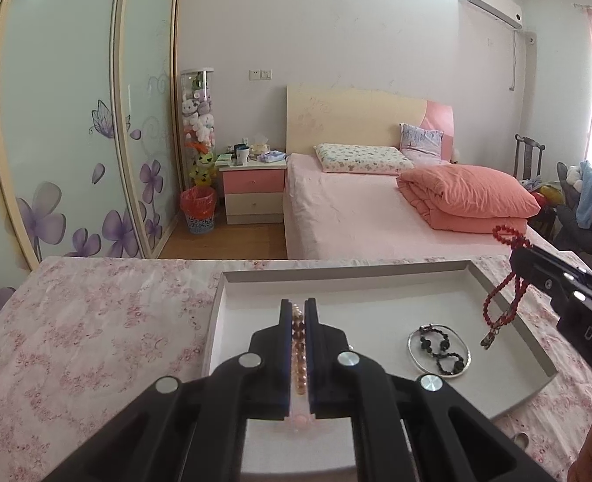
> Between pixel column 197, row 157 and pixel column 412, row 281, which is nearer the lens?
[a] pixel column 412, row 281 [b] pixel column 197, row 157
a
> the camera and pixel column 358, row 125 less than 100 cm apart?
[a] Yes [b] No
b
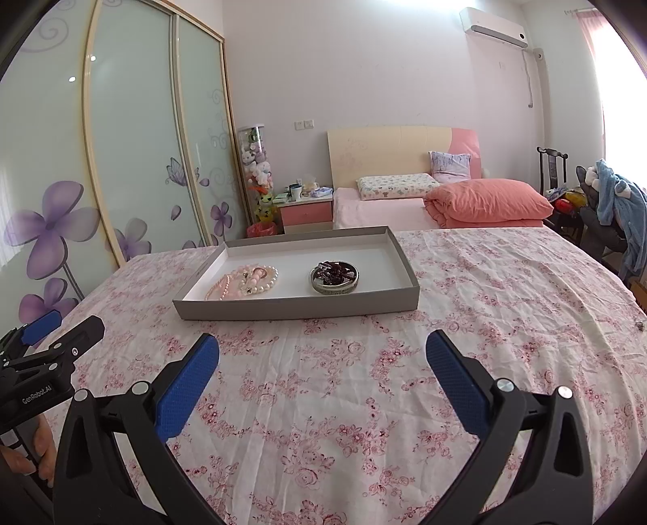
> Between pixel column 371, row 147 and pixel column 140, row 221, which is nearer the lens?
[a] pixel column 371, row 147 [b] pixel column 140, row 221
b
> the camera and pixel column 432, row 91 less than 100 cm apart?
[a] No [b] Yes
a
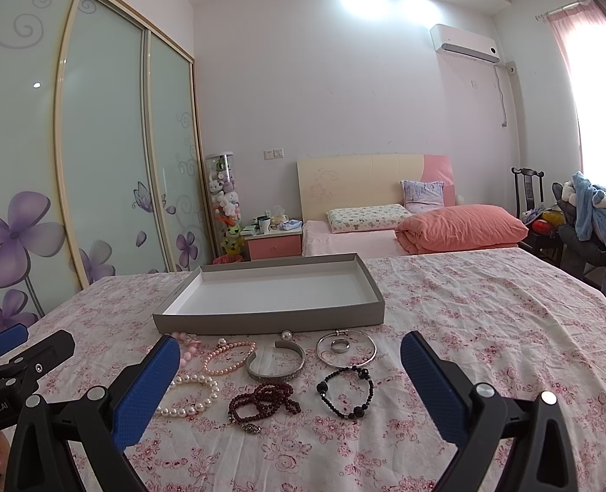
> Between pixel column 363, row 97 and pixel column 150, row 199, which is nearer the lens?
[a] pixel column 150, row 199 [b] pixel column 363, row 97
a
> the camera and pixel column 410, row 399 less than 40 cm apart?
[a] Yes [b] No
a
